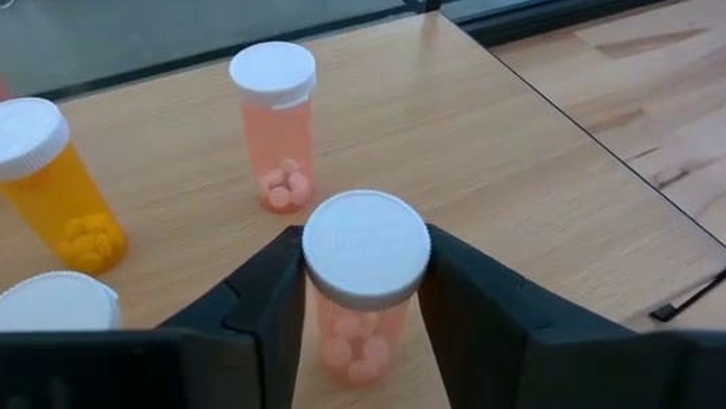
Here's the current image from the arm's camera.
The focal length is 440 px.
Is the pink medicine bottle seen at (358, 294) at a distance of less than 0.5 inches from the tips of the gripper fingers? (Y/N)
N

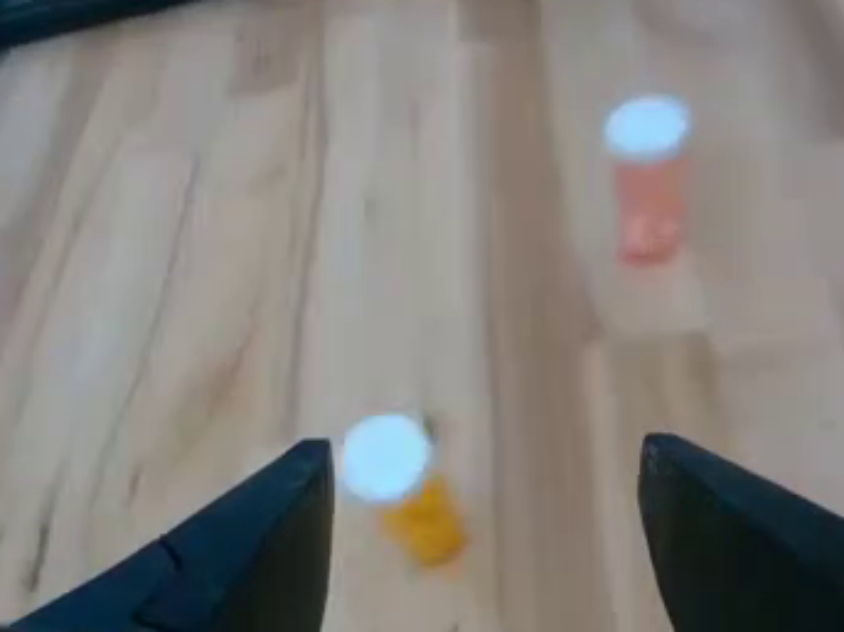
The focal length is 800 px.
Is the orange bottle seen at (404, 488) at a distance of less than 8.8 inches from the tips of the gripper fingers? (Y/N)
Y

